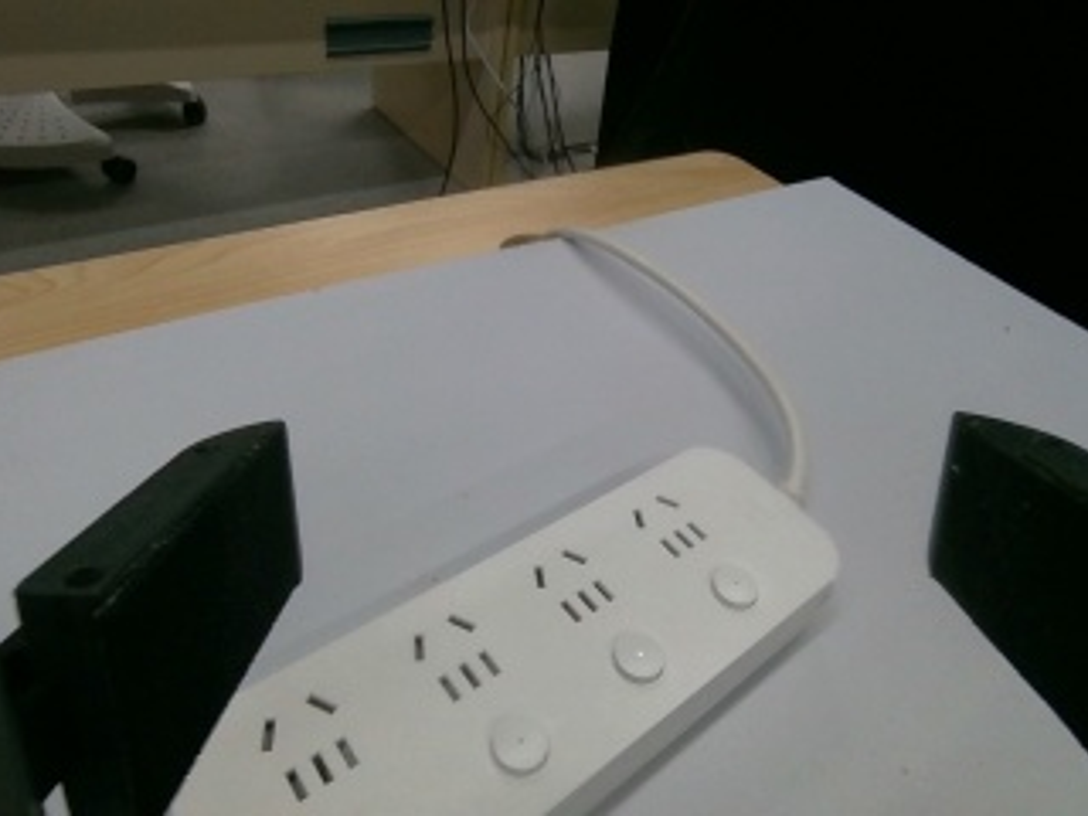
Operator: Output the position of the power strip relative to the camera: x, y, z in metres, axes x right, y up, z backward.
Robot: (-0.006, -0.073, -0.193)
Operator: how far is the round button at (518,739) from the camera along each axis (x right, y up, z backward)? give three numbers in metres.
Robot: (-0.005, -0.082, -0.182)
